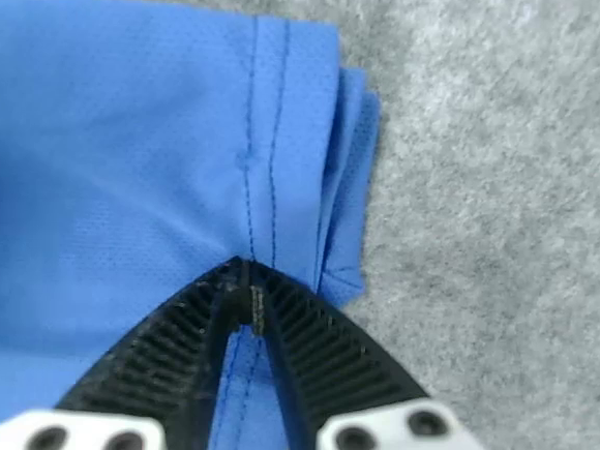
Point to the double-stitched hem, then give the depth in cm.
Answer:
(269, 125), 10.9 cm

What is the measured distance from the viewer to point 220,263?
0.408 feet

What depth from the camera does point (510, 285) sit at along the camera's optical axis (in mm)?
132

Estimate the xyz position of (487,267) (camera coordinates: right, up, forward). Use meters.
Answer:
(0.051, -0.011, 0.130)

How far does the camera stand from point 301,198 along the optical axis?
0.113m

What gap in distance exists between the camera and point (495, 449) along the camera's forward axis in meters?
0.153

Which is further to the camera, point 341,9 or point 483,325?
point 483,325

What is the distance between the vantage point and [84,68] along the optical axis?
0.104m

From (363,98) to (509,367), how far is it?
0.091 meters

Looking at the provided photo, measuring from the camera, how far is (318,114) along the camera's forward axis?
0.349 ft

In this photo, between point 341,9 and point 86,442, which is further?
point 341,9

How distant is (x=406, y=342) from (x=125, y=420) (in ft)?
0.278

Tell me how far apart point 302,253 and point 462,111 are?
5.2cm

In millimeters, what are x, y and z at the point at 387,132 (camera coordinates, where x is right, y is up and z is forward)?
(21, 23, 115)

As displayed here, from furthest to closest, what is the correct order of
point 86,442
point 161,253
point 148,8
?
1. point 161,253
2. point 148,8
3. point 86,442

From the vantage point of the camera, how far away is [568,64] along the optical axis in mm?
111

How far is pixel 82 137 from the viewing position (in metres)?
0.111

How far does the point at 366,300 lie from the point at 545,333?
5.3cm
